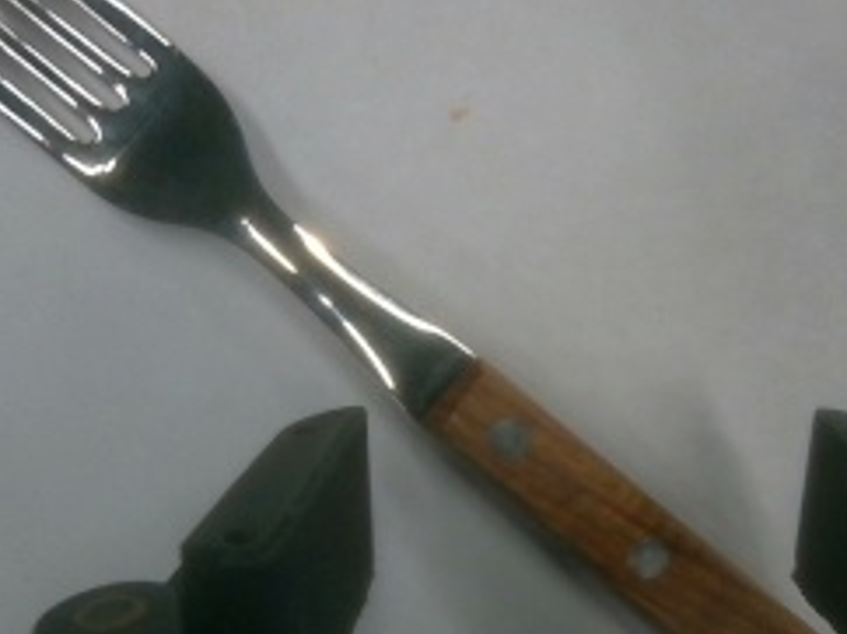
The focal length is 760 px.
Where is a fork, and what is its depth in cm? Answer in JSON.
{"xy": [138, 131], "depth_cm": 11.4}
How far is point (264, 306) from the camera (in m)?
0.12
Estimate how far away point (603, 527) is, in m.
0.12
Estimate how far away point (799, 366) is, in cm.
12.5
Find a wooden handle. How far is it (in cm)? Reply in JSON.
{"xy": [722, 618], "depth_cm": 12.0}
